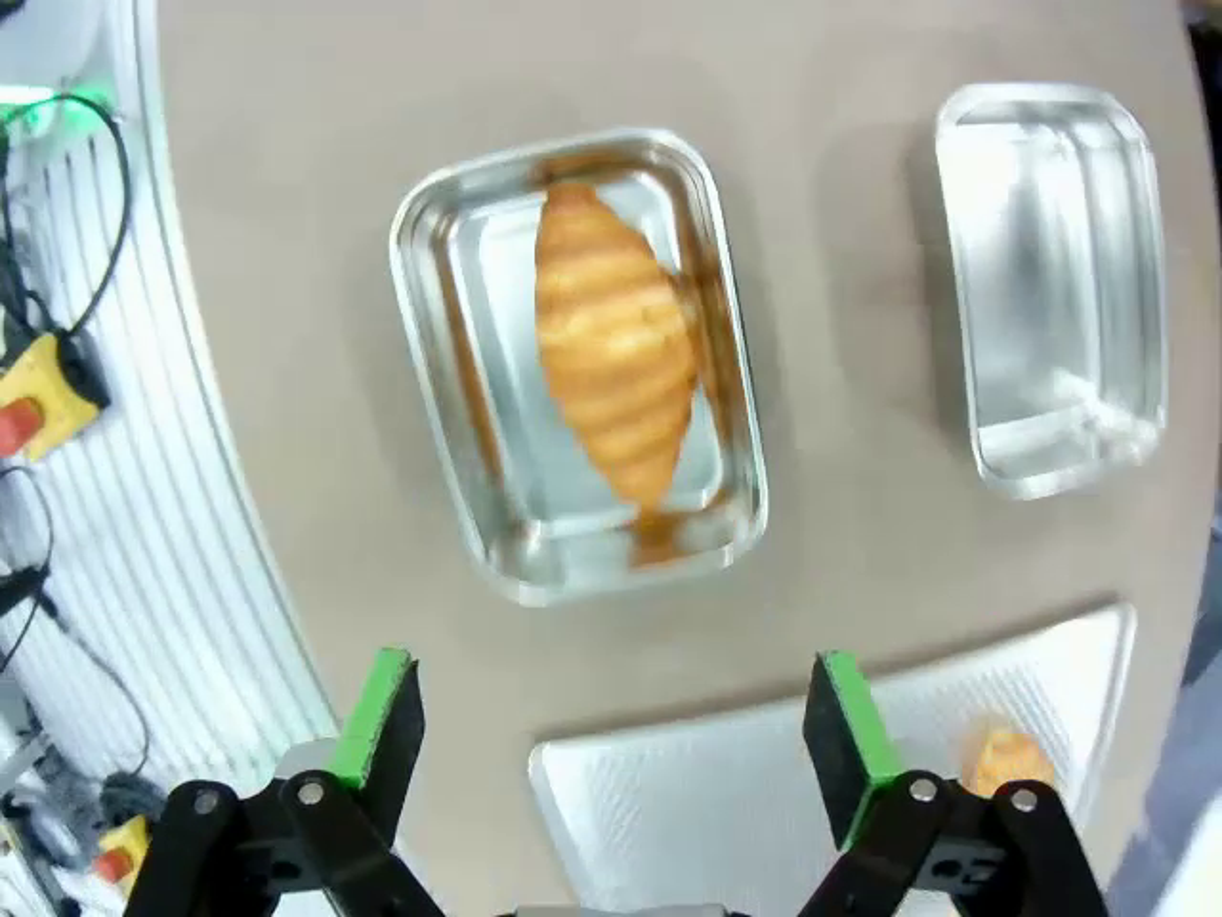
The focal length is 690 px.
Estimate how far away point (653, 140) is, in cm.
24.0
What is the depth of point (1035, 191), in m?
0.294
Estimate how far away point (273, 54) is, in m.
0.272
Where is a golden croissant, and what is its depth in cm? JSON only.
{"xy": [613, 329], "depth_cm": 27.1}
